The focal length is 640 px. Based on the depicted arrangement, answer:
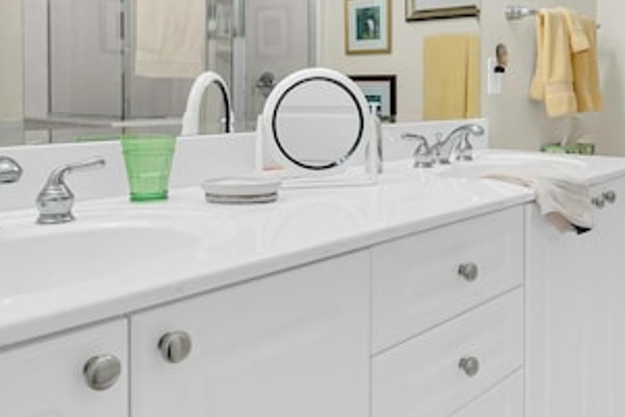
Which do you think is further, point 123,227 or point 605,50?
point 605,50

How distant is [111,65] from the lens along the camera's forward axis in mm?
1282

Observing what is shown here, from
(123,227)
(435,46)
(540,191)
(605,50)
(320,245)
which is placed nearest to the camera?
(320,245)

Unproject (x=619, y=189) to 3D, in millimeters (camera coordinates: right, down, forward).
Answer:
(775, -45, 1537)

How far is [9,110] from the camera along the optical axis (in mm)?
1155

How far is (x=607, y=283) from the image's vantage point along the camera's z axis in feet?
4.98

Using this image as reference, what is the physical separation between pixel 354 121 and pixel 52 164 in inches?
27.7

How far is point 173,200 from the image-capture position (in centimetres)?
125

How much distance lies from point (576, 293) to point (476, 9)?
3.28 feet

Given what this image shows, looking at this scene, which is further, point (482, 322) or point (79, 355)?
point (482, 322)

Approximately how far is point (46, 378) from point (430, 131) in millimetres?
1473

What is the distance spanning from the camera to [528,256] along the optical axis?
1.23m

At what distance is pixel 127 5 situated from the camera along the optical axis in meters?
1.29

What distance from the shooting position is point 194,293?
715 mm

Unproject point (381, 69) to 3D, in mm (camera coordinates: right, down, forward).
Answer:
(194, -390, 1751)

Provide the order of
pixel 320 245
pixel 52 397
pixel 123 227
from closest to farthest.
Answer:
1. pixel 52 397
2. pixel 320 245
3. pixel 123 227

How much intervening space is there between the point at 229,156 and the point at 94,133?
290mm

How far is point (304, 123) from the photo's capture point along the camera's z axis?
1.53m

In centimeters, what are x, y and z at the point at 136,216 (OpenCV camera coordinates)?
(-27, 1, 109)

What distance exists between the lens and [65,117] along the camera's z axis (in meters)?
1.23

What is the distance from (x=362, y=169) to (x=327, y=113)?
19 cm

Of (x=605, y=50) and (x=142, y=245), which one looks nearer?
(x=142, y=245)

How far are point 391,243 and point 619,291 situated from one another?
937 millimetres
